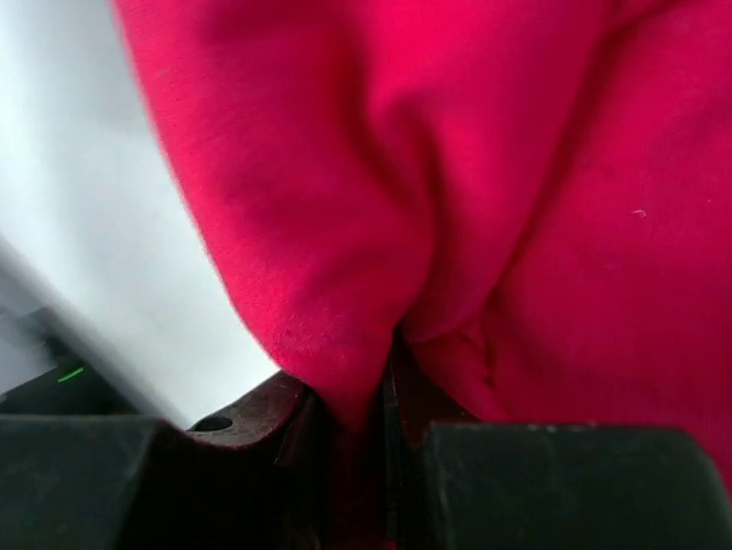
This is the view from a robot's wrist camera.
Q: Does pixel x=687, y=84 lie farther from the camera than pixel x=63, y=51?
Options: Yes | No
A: No
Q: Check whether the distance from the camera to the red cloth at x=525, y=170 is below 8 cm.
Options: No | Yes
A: No
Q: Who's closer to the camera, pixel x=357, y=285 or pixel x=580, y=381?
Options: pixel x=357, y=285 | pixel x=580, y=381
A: pixel x=357, y=285
